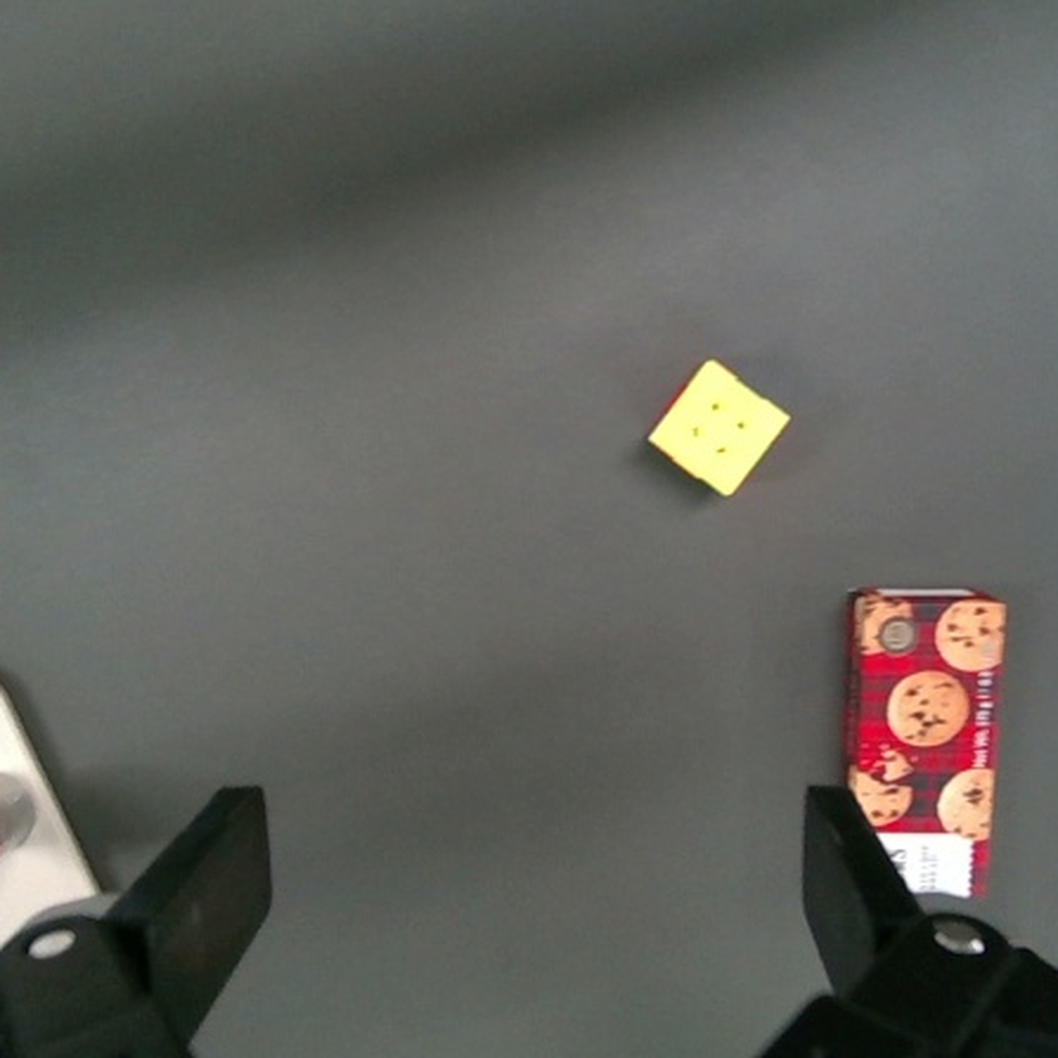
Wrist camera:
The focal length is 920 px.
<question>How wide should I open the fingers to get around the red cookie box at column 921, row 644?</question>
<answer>approx. 9.0 cm</answer>
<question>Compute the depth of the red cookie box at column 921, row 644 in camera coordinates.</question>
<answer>approx. 54.3 cm</answer>
